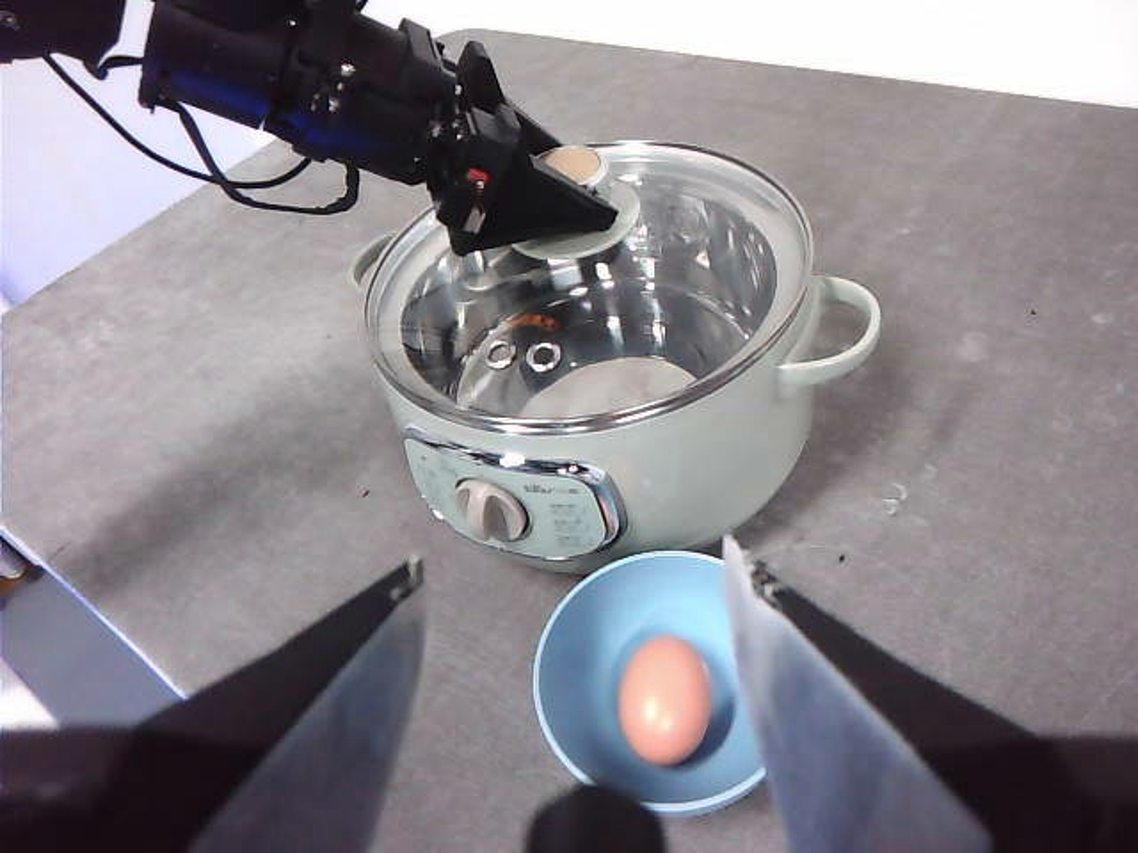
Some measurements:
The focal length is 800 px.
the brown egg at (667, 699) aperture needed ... 4.4 cm
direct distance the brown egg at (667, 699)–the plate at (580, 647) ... 5.0 cm
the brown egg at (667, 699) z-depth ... 36.2 cm
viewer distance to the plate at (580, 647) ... 38.9 cm
